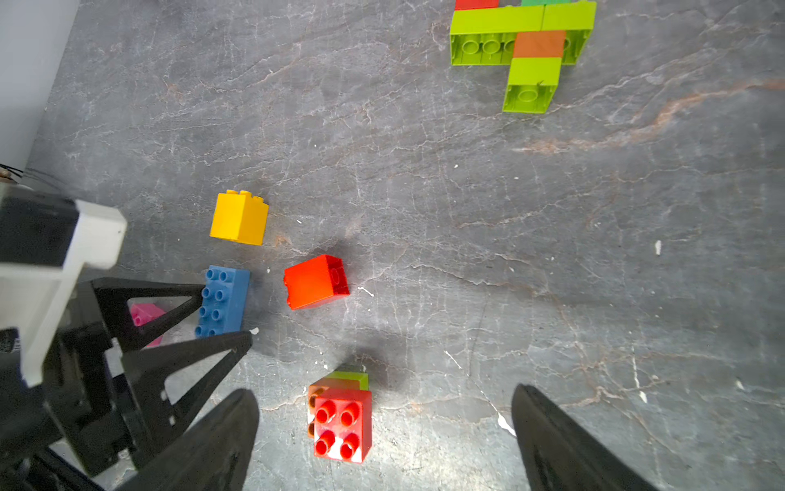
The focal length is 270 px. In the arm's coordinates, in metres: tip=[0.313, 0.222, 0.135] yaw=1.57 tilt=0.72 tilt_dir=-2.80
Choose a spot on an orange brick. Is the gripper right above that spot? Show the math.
Orange brick: pixel (541, 43)
Where the gripper would land: (431, 349)
Gap right in the picture: about 0.087 m
Gap up in the picture: about 0.198 m
Picture right, in the arm's axes = (cos(yaw), sin(yaw)) = (cos(1.57), sin(1.57)) = (0.001, 1.000)
Picture up, in the arm's axes = (-sin(yaw), cos(yaw)) = (-1.000, 0.001)
Move = gap right * picture right + gap up * picture up = 0.087 * (0.001, 1.000) + 0.198 * (-1.000, 0.001) = (-0.198, 0.087) m
Target = tip + move = (0.313, 0.222) + (-0.198, 0.087) = (0.115, 0.309) m
Distance to move = sqrt((-0.198)^2 + 0.087^2) = 0.216 m
Lined up (within 0.02 m)? 0.216 >= 0.02, so no
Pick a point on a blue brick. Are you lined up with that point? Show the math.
Blue brick: pixel (225, 290)
Where the gripper would land: (431, 349)
Gap right in the picture: about -0.183 m
Gap up in the picture: about 0.043 m
Picture right, in the arm's axes = (cos(yaw), sin(yaw)) = (cos(1.57), sin(1.57)) = (0.001, 1.000)
Picture up, in the arm's axes = (-sin(yaw), cos(yaw)) = (-1.000, 0.001)
Move = gap right * picture right + gap up * picture up = -0.183 * (0.001, 1.000) + 0.043 * (-1.000, 0.001) = (-0.043, -0.183) m
Target = tip + move = (0.313, 0.222) + (-0.043, -0.183) = (0.270, 0.039) m
Distance to move = sqrt((-0.043)^2 + (-0.183)^2) = 0.188 m
Lined up (within 0.02 m)? 0.188 >= 0.02, so no
